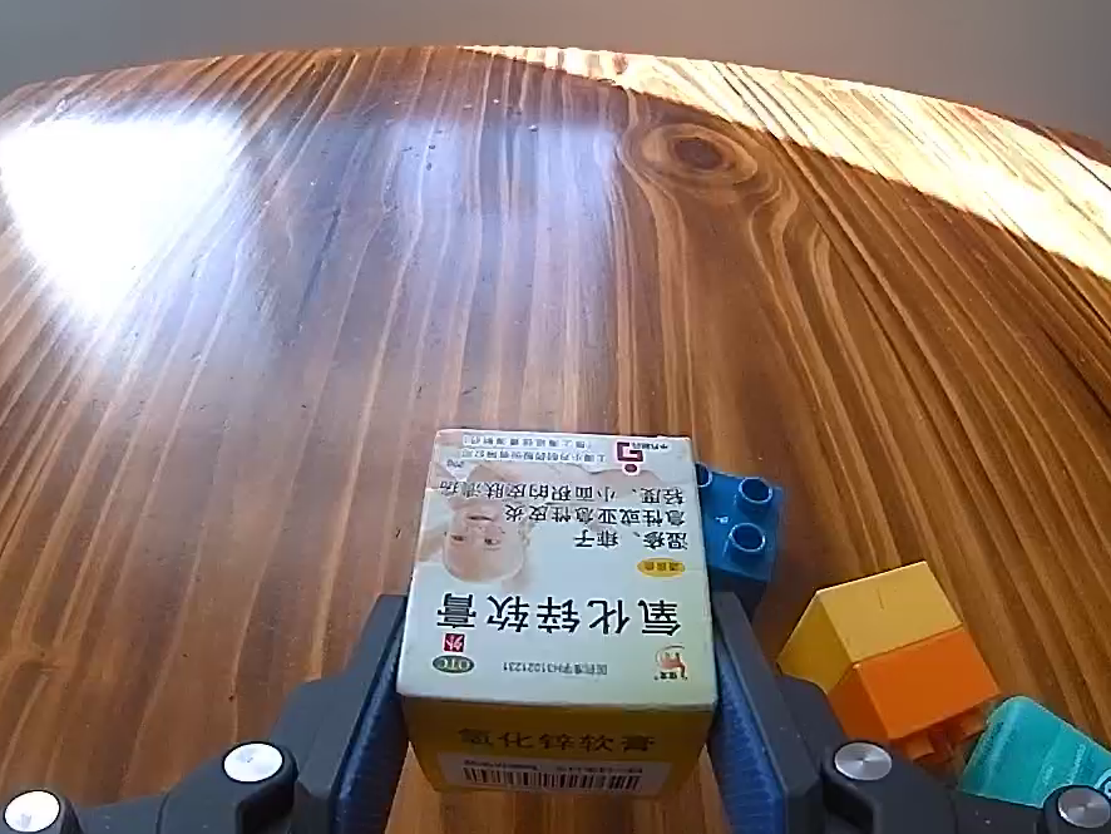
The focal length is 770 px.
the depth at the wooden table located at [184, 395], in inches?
9.3
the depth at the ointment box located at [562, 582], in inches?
4.2
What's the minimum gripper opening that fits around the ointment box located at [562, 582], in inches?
1.7
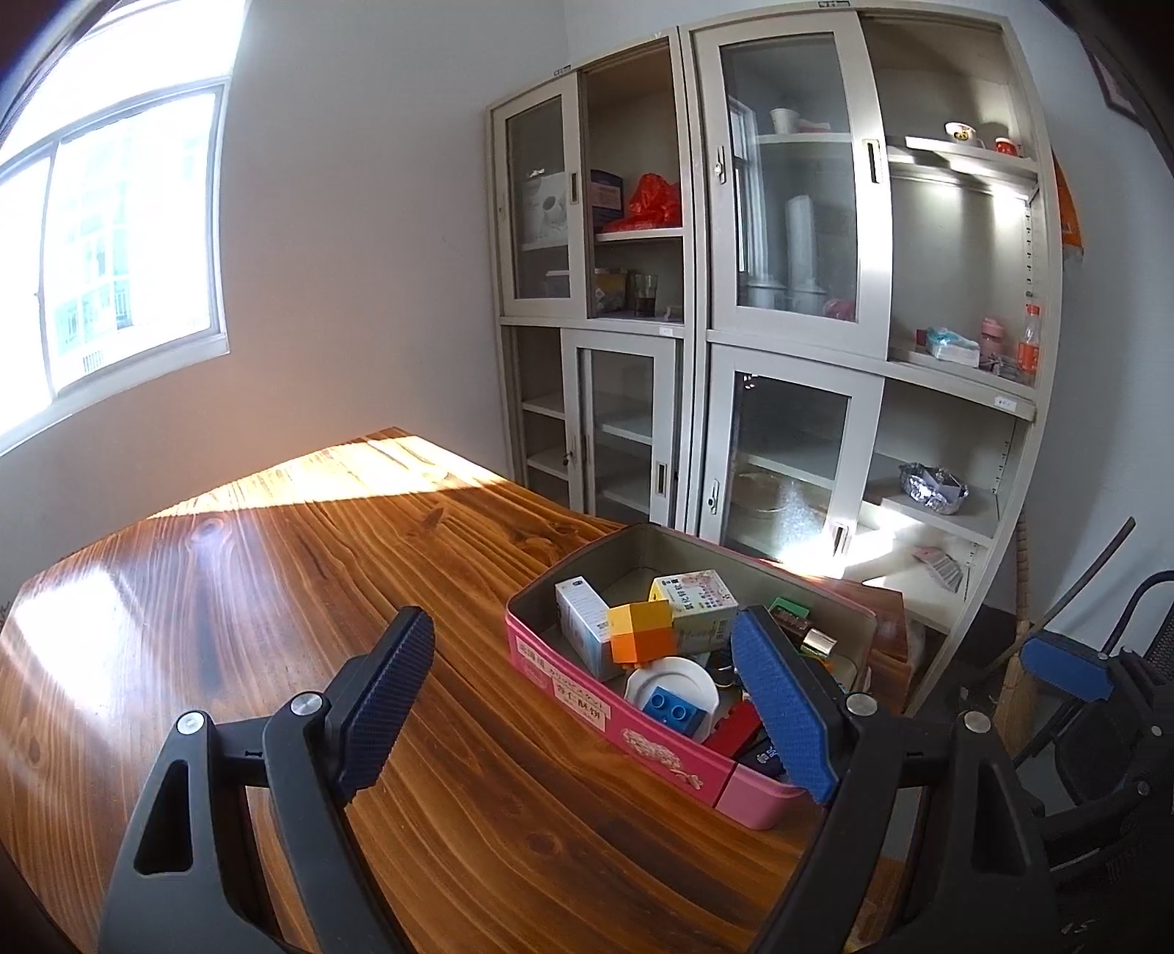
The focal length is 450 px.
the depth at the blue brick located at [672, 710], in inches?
9.2
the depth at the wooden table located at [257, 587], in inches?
16.2
